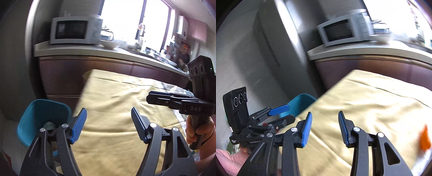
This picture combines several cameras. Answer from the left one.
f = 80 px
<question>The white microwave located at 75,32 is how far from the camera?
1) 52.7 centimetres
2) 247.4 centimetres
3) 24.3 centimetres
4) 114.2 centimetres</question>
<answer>1</answer>
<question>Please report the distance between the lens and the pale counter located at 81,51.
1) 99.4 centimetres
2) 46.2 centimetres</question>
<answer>2</answer>
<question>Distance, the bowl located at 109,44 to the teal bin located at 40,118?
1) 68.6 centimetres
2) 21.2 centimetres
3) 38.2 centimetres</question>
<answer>1</answer>
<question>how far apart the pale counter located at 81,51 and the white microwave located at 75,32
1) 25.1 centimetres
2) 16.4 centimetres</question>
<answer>1</answer>
